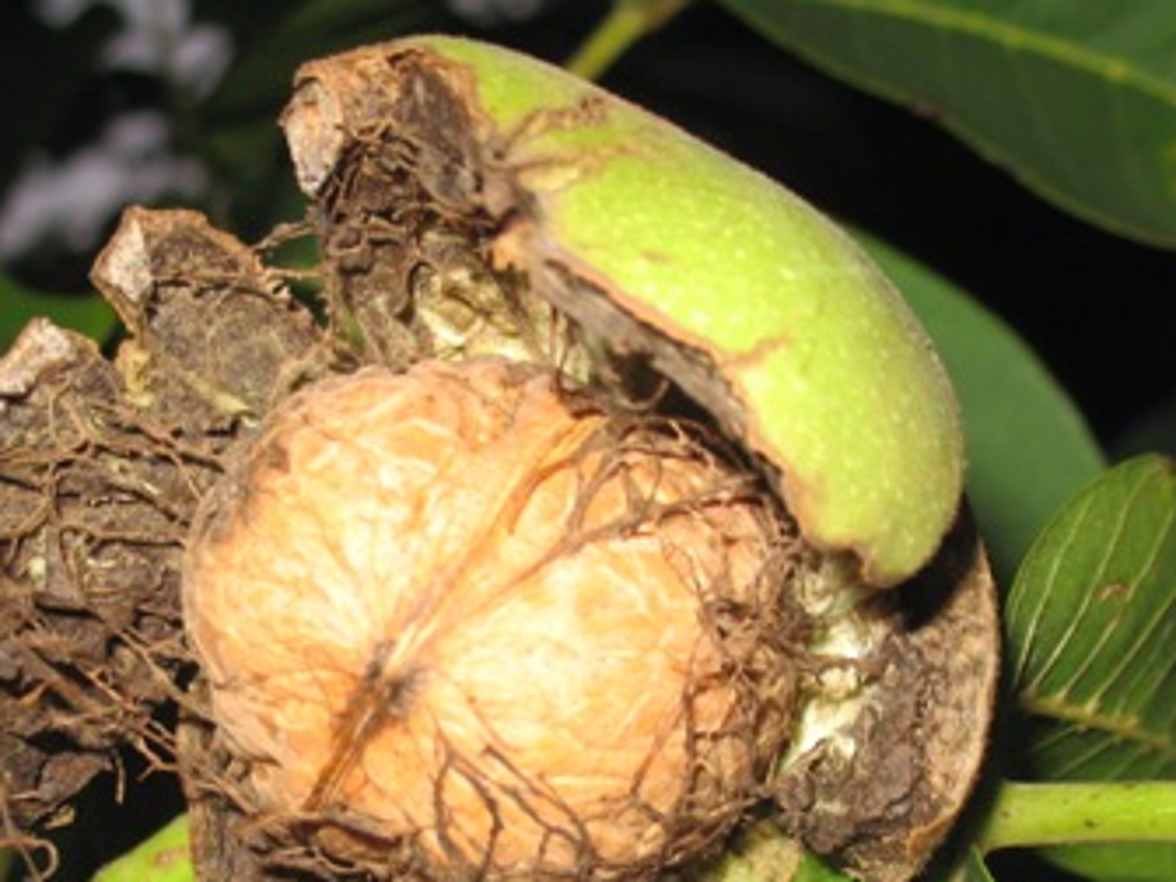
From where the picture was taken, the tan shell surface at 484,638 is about 0.174 m away.
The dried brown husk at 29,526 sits 0.187 m from the camera.
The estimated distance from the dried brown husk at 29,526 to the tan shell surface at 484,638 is 0.030 m.
